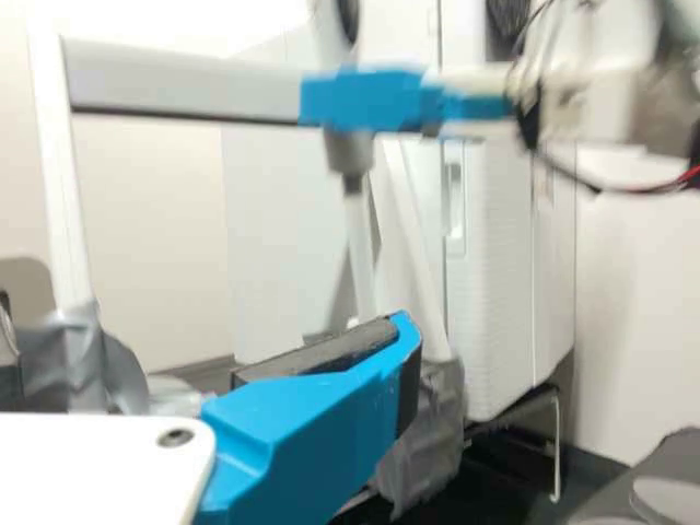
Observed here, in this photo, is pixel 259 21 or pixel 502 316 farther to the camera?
pixel 259 21

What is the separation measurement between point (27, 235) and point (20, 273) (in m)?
0.530

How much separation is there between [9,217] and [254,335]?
1.312ft

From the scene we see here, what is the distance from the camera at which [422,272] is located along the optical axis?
1.479 feet

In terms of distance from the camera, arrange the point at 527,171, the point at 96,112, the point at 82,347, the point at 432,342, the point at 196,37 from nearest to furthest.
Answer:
the point at 82,347 → the point at 96,112 → the point at 432,342 → the point at 527,171 → the point at 196,37

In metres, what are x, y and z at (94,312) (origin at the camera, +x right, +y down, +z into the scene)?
(-0.158, 0.030, 0.298)

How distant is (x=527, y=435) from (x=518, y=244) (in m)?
0.378

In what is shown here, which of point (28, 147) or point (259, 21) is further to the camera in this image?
point (259, 21)

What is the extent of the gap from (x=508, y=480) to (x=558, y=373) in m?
0.190

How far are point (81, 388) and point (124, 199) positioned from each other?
613mm

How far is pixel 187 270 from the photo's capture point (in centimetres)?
89.4

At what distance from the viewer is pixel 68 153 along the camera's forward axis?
0.314m

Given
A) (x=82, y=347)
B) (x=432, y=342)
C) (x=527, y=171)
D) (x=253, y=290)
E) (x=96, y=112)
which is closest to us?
(x=82, y=347)

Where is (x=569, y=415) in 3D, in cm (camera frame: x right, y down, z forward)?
(36.0, 25.0, 79.2)

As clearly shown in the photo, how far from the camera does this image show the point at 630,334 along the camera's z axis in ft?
2.339

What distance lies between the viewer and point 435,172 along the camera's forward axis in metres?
0.474

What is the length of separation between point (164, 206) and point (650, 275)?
2.577 feet

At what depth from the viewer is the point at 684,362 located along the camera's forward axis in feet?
2.190

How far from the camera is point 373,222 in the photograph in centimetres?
50.8

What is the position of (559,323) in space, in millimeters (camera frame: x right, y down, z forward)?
(292, 84, 672)

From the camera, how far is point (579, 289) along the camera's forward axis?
2.497ft

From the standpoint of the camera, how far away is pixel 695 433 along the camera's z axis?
53.1 cm

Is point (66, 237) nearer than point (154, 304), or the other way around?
point (66, 237)
